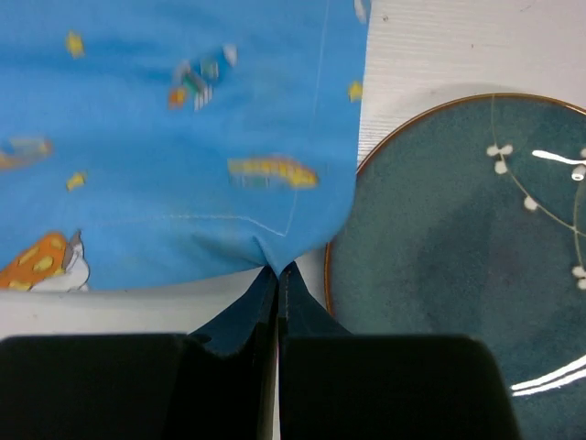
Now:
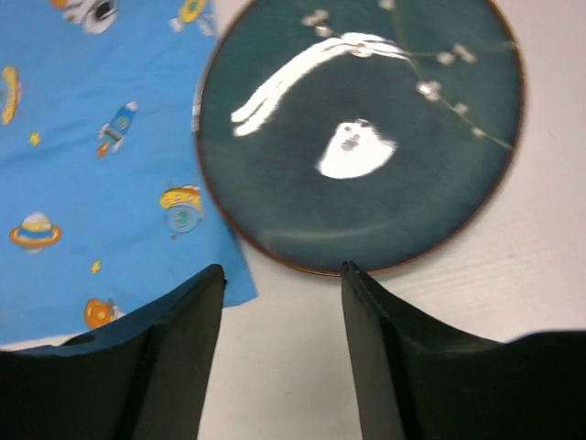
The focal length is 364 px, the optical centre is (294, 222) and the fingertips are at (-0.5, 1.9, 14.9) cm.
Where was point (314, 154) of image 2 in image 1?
[446, 296]
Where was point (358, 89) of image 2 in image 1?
[514, 244]
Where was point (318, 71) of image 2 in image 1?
[481, 206]
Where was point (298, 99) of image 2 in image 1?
[448, 228]
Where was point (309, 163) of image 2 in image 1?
[439, 305]
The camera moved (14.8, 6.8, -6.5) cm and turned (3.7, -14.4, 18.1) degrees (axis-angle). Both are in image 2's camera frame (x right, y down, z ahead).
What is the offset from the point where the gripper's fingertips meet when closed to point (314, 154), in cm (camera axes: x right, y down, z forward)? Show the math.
In image 1: (446, 296)
Lens distortion: small
With the camera's turn undone = (446, 296) rotated by (-3.7, 14.4, -18.1) degrees = (594, 258)
Parallax in x = 594 - 314 = 280 px
Pixels from centre = 594 - 294 = 300 px
Depth = (focal length · move right - pixels from centre · move ahead) / parallax = (364 · 14.8 - 300 · (-6.5)) / 280 = (5387.2 - (-1950)) / 280 = 7337.2 / 280 = 26.2 cm
Right of the camera = (x - centre x) · depth / focal length = (314 - 294) · 26.2 / 364 = 1.4 cm
Down from the camera = (y - centre y) · depth / focal length = (154 - 222) · 26.2 / 364 = -4.9 cm
Offset = (right, down, depth) - fingertips = (1.4, -4.9, 26.2) - (-0.5, 1.9, 14.9) = (1.9, -6.8, 11.3) cm
Would closing now pinch that exact spot? no
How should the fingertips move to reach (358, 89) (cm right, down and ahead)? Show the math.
In image 1: (514, 244)
Lens distortion: small
With the camera's turn undone = (514, 244) rotated by (-3.7, 14.4, -18.1) degrees = (662, 173)
Parallax in x = 662 - 358 = 304 px
Pixels from centre = 662 - 294 = 368 px
Depth = (focal length · move right - pixels from centre · move ahead) / parallax = (364 · 14.8 - 368 · (-6.5)) / 304 = (5387.2 - (-2392)) / 304 = 7779.2 / 304 = 25.6 cm
Right of the camera = (x - centre x) · depth / focal length = (358 - 294) · 25.6 / 364 = 4.5 cm
Down from the camera = (y - centre y) · depth / focal length = (89 - 222) · 25.6 / 364 = -9.4 cm
Offset = (right, down, depth) - fingertips = (4.5, -9.4, 25.6) - (-0.5, 1.9, 14.9) = (5.0, -11.3, 10.7) cm
Would closing now pinch that exact spot? no
